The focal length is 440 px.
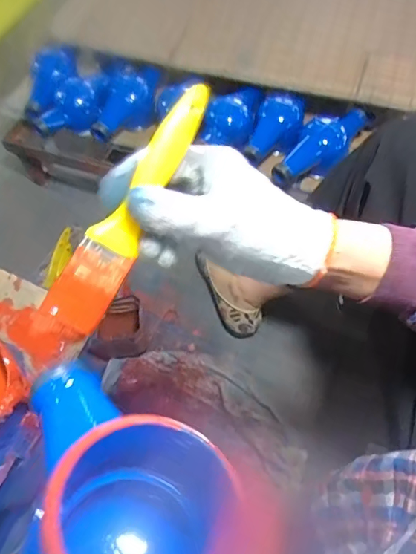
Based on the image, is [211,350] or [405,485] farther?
[211,350]

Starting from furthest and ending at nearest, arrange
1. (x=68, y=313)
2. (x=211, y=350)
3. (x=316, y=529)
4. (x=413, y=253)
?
(x=211, y=350)
(x=316, y=529)
(x=413, y=253)
(x=68, y=313)

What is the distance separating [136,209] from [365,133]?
73.7 centimetres

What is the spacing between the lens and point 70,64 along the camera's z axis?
87.5 cm

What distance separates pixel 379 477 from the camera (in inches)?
14.64

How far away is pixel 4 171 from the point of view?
956mm

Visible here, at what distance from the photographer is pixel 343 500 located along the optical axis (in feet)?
1.283

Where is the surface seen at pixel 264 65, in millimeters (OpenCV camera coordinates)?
(119, -441, 920)

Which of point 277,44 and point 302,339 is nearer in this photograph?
point 302,339

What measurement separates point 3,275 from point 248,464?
0.432 meters

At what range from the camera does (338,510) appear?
39.4 centimetres

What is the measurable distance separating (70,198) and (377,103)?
65.5 cm

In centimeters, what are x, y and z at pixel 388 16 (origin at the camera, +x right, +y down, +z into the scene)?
(32.6, -46.9, 79.3)

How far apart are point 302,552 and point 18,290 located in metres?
0.429

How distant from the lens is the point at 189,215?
0.876 ft

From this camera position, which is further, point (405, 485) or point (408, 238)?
point (405, 485)

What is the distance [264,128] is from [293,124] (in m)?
0.057

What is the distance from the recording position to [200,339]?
78.7 centimetres

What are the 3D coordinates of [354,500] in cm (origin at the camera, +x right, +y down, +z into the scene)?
(12.9, 19.6, 38.7)

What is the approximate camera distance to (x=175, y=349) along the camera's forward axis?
0.765 metres

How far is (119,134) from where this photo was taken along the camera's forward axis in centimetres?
87.8

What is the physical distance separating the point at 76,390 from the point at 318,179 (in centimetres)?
66.4

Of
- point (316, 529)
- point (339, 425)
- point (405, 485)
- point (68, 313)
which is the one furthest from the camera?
point (339, 425)
